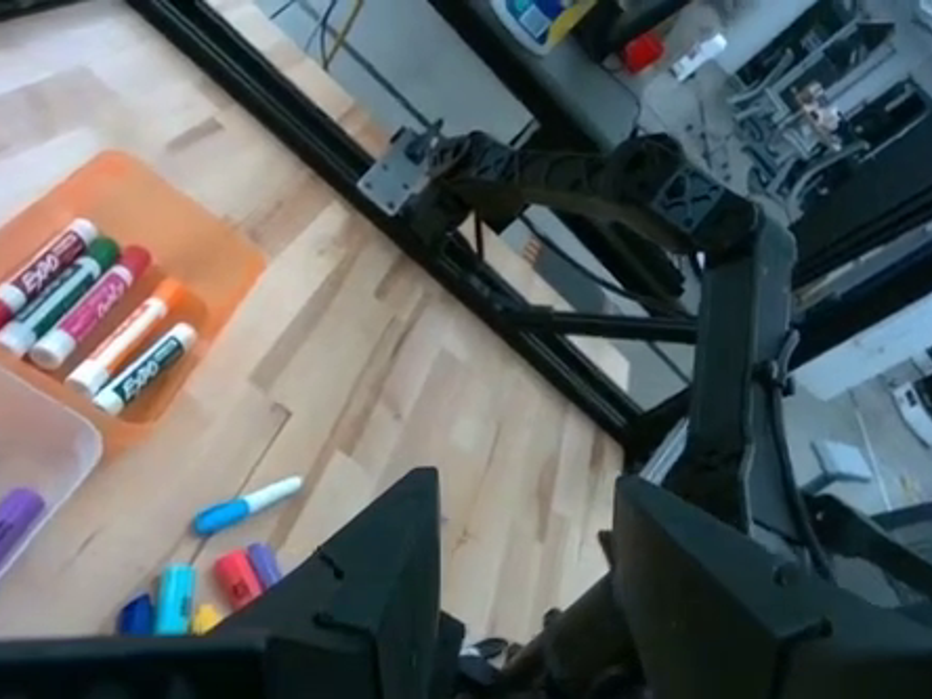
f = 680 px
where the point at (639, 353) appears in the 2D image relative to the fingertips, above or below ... above
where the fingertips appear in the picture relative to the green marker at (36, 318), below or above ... below
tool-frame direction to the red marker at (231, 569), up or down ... down
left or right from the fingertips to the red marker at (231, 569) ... left
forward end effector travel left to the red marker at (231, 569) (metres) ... 0.253
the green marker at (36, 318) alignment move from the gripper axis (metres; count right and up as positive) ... (-0.275, -0.046)
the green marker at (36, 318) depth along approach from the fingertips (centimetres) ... 29.9
